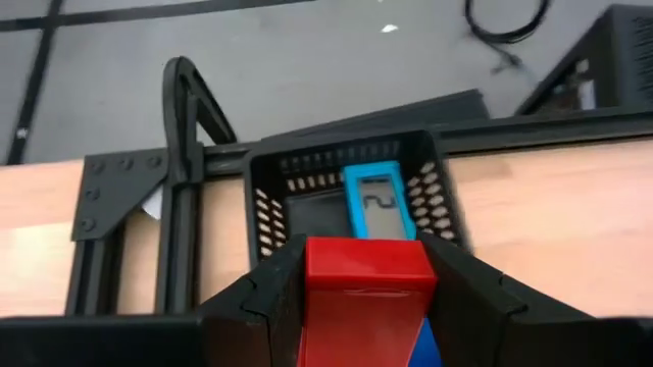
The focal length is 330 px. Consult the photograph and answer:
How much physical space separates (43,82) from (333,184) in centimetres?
161.1

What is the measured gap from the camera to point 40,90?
1278mm

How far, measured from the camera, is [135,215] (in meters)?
0.23

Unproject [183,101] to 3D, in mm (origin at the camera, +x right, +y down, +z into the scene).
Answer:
(-96, -56, 215)

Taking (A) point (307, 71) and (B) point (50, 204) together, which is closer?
(B) point (50, 204)

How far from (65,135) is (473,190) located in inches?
57.77

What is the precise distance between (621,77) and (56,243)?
81.3 cm

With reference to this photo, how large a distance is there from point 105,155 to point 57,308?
101mm

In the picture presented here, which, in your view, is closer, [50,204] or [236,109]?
[50,204]

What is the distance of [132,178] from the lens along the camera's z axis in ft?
0.70

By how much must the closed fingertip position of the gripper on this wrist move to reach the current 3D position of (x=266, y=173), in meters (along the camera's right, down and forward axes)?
(-0.047, -0.027, 0.088)

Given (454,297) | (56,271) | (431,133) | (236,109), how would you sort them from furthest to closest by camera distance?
(236,109), (56,271), (431,133), (454,297)

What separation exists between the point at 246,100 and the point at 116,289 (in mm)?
1103

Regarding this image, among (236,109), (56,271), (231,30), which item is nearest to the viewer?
(56,271)

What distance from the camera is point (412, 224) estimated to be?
19.0 centimetres

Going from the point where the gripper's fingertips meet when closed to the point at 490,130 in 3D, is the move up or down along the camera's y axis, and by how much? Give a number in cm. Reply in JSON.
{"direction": "up", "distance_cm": 5.7}

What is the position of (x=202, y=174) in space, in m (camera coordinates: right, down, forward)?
(-0.081, -0.008, 0.210)

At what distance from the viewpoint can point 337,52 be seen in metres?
1.28

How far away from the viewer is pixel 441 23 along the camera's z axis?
1.31 m

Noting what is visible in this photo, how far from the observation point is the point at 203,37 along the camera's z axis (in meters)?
1.33

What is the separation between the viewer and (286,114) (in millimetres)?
1202

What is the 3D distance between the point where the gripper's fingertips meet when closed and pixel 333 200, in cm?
11.7

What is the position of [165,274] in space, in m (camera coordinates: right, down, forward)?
(-0.097, 0.052, 0.195)

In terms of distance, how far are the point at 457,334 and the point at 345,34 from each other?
1393mm

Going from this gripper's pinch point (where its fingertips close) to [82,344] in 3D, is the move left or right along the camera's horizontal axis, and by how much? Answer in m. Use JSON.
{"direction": "left", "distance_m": 0.037}

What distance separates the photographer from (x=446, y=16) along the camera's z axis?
1.32 metres

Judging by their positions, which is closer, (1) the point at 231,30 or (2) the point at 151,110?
(2) the point at 151,110
